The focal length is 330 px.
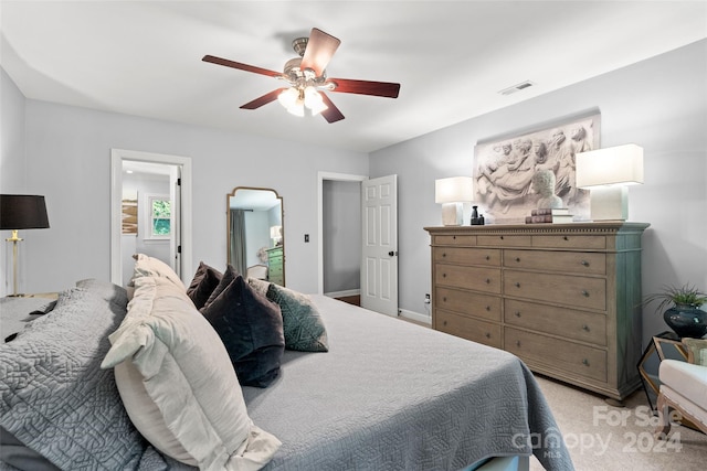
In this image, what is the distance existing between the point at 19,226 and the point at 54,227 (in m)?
1.31

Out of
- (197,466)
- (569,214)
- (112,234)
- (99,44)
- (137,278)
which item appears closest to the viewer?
(197,466)

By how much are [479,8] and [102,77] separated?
9.43ft

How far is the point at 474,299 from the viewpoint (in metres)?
3.14

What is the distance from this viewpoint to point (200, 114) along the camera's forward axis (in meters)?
3.55

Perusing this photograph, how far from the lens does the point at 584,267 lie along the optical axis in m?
2.39

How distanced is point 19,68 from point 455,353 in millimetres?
3682

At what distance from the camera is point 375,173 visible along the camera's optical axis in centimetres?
521

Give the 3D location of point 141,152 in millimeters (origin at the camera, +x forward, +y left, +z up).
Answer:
(3619, 2295, 899)

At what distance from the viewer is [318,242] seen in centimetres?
479

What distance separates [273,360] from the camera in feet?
4.11

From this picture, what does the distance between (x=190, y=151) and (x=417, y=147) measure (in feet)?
9.26

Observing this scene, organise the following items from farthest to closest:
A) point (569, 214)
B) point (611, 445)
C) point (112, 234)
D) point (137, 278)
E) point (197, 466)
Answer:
point (112, 234), point (569, 214), point (611, 445), point (137, 278), point (197, 466)

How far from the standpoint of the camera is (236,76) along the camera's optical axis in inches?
106

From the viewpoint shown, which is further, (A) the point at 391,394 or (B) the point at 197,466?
(A) the point at 391,394

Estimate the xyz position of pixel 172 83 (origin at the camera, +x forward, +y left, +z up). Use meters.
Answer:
(2.81, 1.52, 1.28)

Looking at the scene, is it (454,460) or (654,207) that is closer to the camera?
(454,460)

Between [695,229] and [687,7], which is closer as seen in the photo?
[687,7]

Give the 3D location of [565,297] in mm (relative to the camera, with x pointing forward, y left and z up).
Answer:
(2496, -1583, -463)

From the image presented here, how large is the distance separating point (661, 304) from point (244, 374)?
2.93 meters

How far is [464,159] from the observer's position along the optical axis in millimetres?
3848

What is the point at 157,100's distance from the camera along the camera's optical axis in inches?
125

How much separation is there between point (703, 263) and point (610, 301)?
2.25ft
